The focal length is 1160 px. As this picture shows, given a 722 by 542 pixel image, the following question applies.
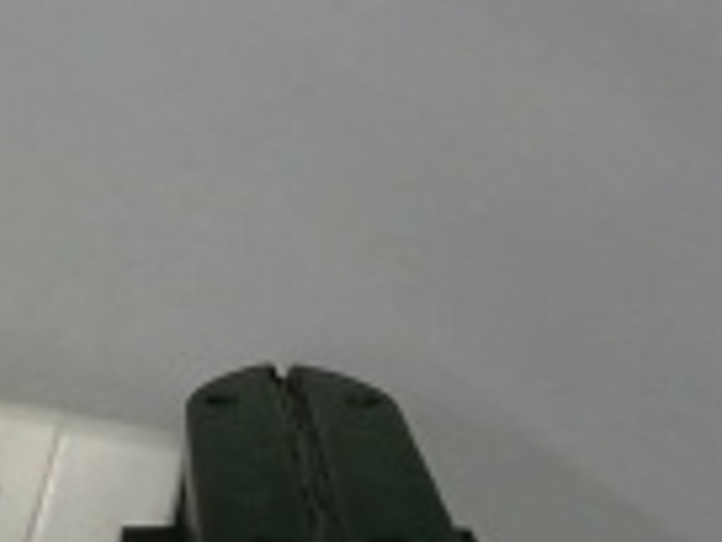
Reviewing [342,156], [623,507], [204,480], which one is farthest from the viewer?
[342,156]

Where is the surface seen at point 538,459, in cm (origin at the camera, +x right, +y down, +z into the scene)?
(1.7, 1.9, 11.9)

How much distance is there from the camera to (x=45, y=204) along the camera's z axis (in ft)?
0.44

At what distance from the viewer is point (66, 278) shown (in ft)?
0.42

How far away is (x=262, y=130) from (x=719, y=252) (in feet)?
0.17

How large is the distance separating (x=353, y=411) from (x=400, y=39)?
69 millimetres

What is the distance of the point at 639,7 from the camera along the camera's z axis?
0.500 ft

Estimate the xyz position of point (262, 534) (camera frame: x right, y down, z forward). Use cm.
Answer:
(-0.6, 1.7, 7.4)

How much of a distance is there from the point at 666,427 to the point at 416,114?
47mm

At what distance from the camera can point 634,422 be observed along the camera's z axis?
0.12 metres

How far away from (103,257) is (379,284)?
0.102ft

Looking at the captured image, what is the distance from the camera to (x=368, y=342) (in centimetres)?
12.5

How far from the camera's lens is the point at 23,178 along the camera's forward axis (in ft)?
0.44

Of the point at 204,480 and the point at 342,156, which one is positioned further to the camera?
the point at 342,156

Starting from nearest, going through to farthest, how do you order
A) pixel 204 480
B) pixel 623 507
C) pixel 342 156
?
1. pixel 204 480
2. pixel 623 507
3. pixel 342 156

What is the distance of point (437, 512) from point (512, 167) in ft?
0.22

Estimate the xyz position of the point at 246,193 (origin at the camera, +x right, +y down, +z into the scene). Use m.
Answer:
(-0.014, -0.009, 0.135)

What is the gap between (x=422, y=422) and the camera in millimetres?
121

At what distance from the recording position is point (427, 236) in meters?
0.13

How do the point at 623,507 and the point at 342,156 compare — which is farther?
the point at 342,156

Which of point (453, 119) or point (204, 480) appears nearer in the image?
point (204, 480)

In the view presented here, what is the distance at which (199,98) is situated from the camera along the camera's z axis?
0.14m
